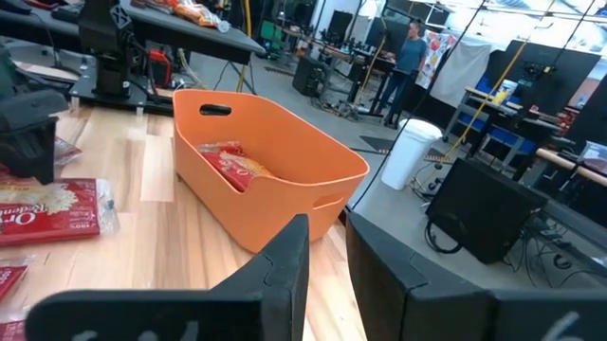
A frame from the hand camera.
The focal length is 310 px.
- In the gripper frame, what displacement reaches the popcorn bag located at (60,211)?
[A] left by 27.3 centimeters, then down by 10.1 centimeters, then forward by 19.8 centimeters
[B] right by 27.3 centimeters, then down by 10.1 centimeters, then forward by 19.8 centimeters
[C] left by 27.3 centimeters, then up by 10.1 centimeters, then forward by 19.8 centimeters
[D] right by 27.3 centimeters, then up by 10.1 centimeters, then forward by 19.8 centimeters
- [A] left by 27.3 centimeters, then down by 10.1 centimeters, then forward by 19.8 centimeters
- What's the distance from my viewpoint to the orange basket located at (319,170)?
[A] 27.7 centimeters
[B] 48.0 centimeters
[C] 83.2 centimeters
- [B] 48.0 centimeters
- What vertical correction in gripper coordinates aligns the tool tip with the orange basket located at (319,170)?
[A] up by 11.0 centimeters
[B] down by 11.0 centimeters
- [B] down by 11.0 centimeters
